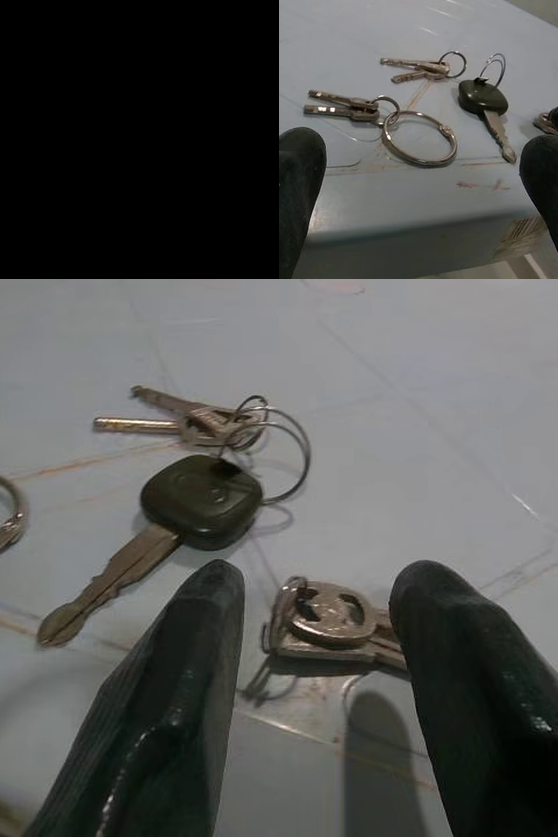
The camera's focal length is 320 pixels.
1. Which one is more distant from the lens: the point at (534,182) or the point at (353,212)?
the point at (353,212)
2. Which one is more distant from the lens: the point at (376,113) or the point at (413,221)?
the point at (376,113)
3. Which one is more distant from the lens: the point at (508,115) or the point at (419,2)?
the point at (419,2)
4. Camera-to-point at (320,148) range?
96 millimetres
